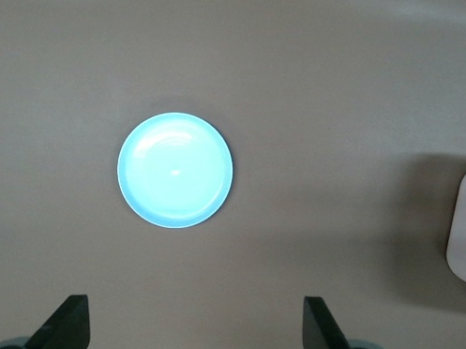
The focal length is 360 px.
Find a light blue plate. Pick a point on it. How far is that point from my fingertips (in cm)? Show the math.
Where the fingertips would meet: pixel (195, 316), depth ≈ 16.4 cm
Light blue plate: pixel (174, 161), depth ≈ 59.5 cm
Ahead = object depth − fingertip depth = 59.5 − 16.4 = 43.1 cm
Right of the fingertips ≈ -6.1 cm
Down from the fingertips ≈ -9.1 cm
Straight-line distance = √(ahead² + right² + down²) = √(43.1² + (-6.1)² + (-9.1)²) = 44.5 cm
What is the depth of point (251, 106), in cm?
59.4
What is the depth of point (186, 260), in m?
0.611
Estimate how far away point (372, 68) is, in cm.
58.6
